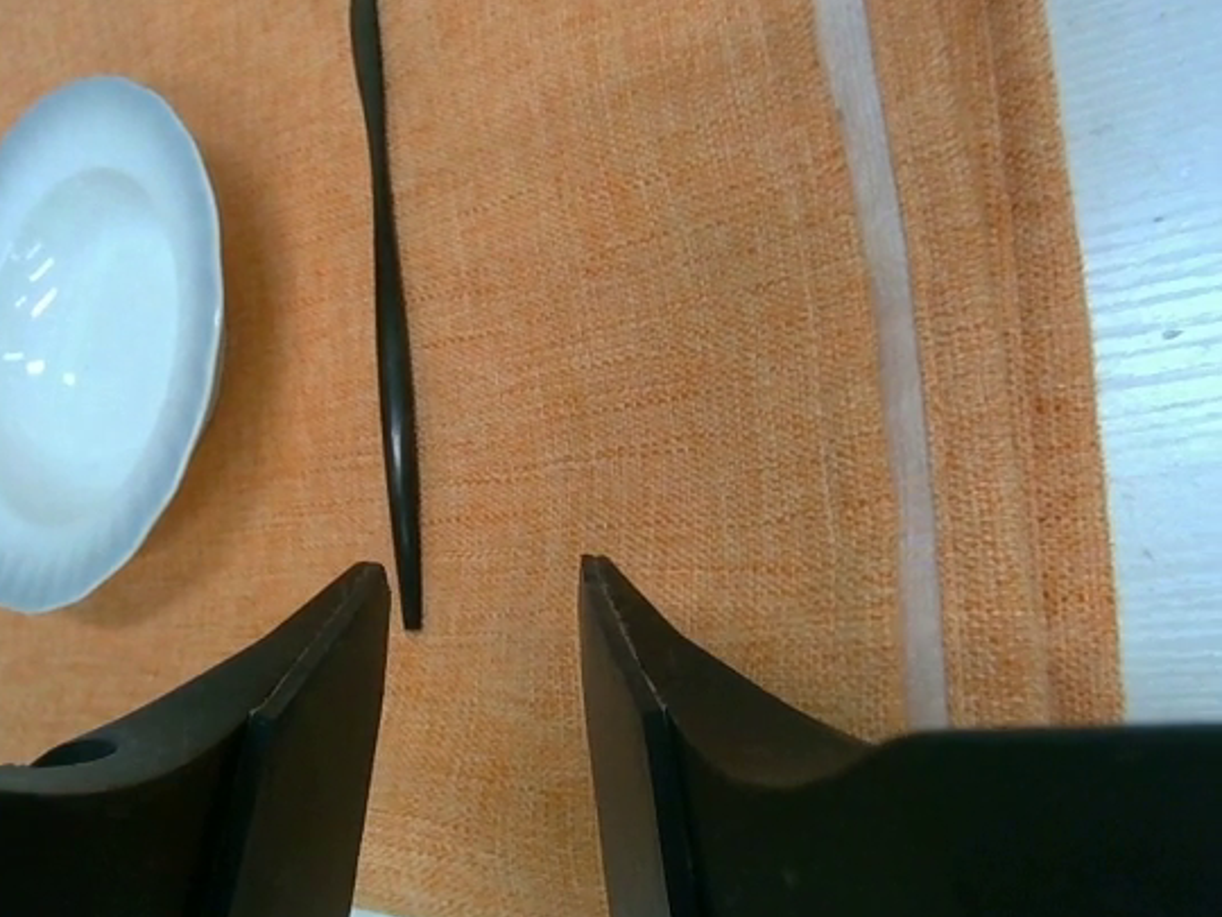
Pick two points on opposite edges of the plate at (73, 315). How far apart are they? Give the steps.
Physical size: about 17.6 cm
Edges: (7, 607), (138, 85)
Apparent size = sqrt((138 - 7)^2 + (607 - 85)^2) = 538 px
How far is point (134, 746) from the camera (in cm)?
7.5
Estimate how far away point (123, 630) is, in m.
0.311
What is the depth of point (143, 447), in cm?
30.7
